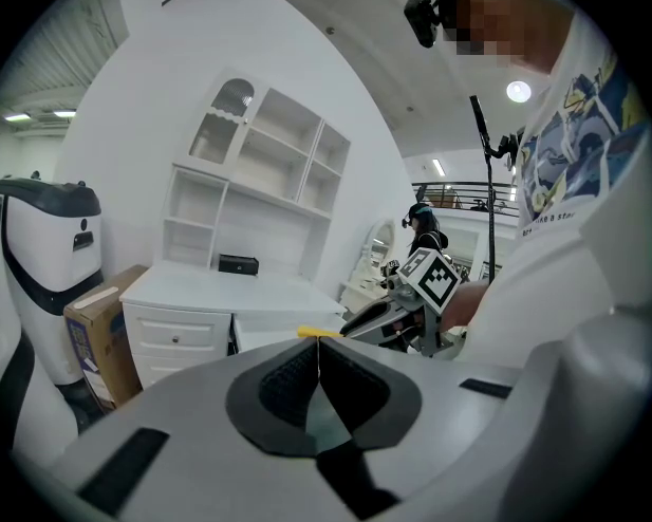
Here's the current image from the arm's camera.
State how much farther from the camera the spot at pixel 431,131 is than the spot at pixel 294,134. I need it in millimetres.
approx. 2418 mm
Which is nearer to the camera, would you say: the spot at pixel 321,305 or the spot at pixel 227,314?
the spot at pixel 227,314
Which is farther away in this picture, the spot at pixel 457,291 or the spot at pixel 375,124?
the spot at pixel 375,124
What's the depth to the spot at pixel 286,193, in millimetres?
approx. 979 mm
